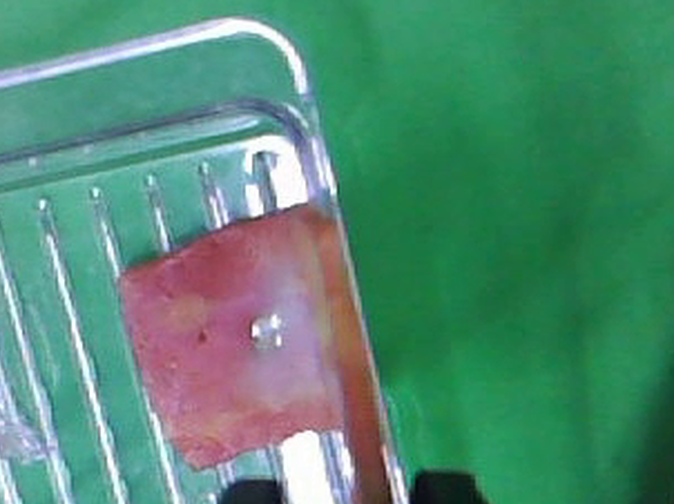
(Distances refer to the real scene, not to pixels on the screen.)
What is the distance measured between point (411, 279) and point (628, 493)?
5.9 centimetres

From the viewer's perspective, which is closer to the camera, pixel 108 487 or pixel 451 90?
pixel 451 90

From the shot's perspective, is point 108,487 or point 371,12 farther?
point 108,487

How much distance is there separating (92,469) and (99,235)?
0.048m

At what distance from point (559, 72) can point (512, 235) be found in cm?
3.1

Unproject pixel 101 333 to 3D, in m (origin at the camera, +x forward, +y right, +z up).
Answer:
(0.218, -0.047, -0.016)

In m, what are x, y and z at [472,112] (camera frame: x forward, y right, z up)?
(0.202, 0.025, 0.026)

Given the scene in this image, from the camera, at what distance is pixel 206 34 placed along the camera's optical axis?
20.5 cm

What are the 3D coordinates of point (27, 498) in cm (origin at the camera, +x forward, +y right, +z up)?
(22.5, -6.3, -5.0)

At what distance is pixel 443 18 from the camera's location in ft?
0.655

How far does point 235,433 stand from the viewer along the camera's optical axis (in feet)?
0.708

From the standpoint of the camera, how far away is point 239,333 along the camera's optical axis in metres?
0.212

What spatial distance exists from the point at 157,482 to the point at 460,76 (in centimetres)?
10.0

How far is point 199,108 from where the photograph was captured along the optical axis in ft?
0.679

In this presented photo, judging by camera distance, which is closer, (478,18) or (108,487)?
(478,18)

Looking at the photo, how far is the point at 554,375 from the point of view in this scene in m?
0.209

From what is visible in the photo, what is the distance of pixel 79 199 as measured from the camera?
0.699 feet

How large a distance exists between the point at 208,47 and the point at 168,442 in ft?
0.256

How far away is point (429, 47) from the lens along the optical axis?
20.1 centimetres

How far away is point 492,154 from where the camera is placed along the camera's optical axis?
20.3 centimetres

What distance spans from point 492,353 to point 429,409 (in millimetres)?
16
